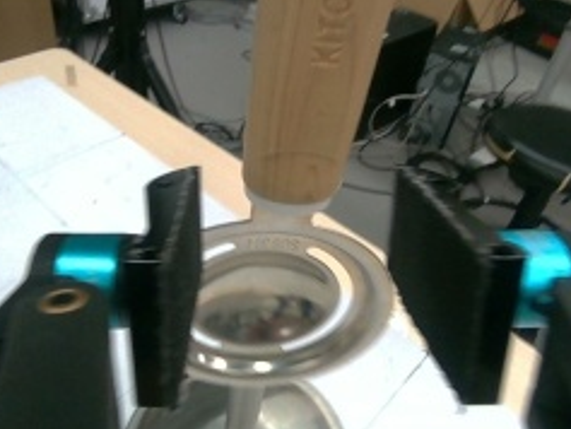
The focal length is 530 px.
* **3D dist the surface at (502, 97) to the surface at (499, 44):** 59.3 centimetres.
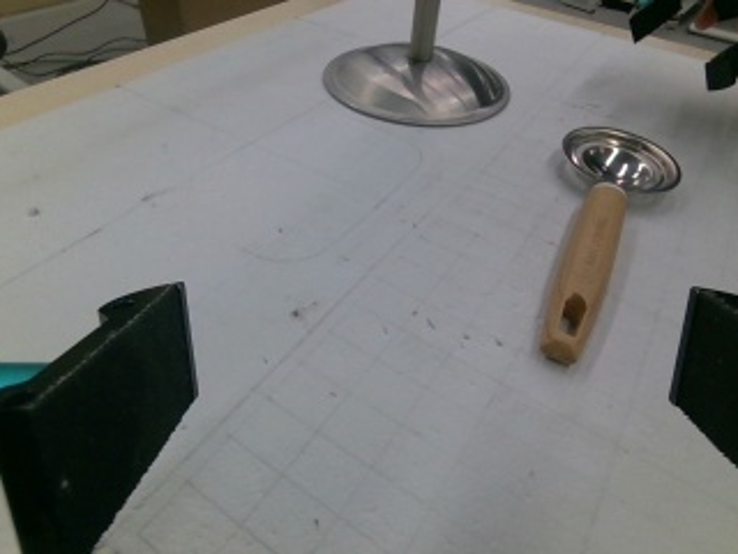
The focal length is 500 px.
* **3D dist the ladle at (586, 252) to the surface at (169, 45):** 38.0 centimetres.
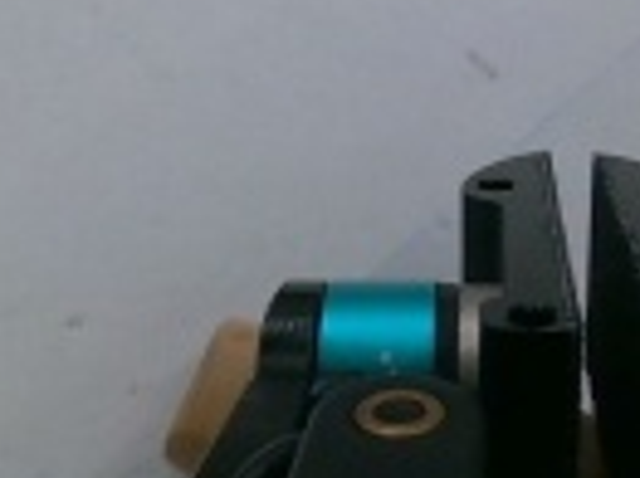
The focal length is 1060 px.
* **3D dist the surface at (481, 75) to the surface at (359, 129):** 1.8 centimetres.
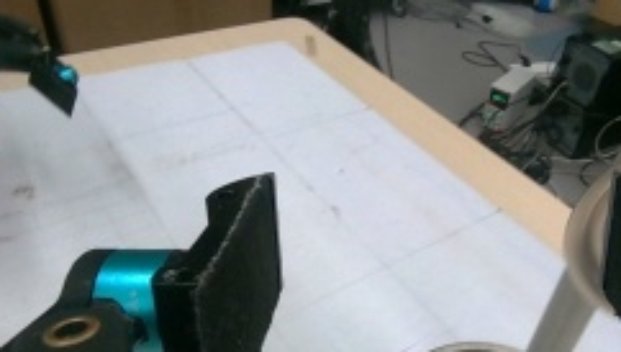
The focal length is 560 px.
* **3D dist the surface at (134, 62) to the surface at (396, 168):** 36.0 centimetres.
